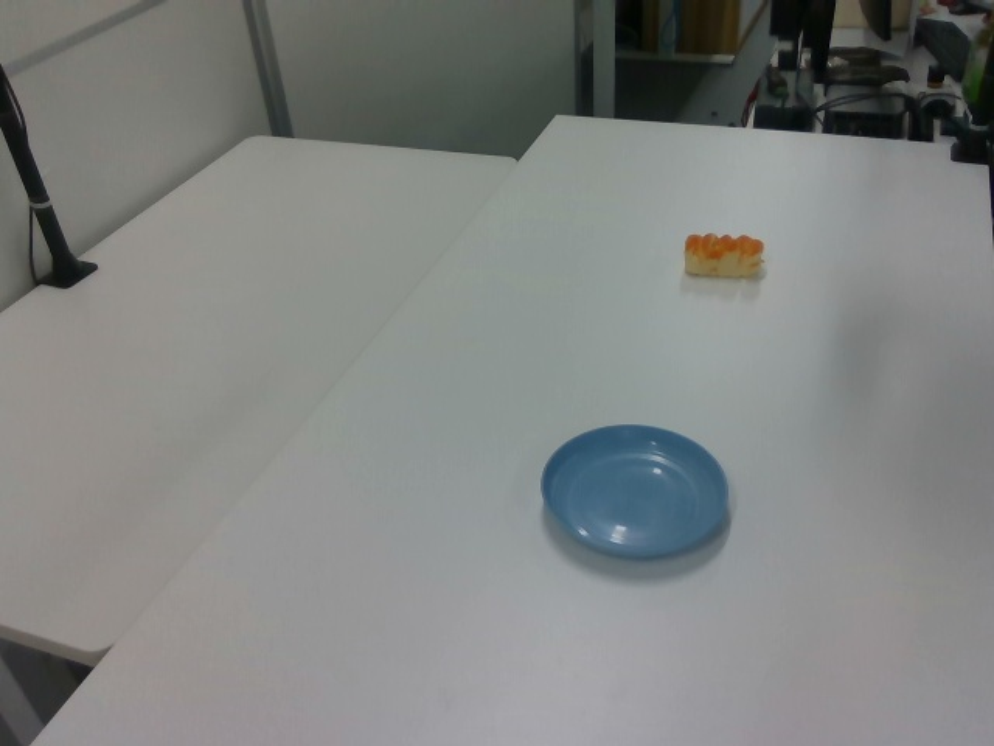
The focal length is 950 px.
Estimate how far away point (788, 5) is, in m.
1.03
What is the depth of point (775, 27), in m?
1.05
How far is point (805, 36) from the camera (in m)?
1.15
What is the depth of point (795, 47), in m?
1.07
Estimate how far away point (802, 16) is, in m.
1.06
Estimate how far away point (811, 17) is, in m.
1.14
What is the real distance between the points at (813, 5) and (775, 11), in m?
0.12
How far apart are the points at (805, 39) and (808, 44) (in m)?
0.007
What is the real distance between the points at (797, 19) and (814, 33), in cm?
10.0
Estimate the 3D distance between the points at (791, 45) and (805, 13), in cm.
3.6
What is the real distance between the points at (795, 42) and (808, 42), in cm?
9.8
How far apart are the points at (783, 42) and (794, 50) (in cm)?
1.6
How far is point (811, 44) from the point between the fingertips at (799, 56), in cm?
4.4
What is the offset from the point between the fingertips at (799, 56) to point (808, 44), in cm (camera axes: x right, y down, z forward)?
2.1, -2.5, 2.9
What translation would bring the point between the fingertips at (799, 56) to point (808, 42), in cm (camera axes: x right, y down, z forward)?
2.0, -2.7, 2.8
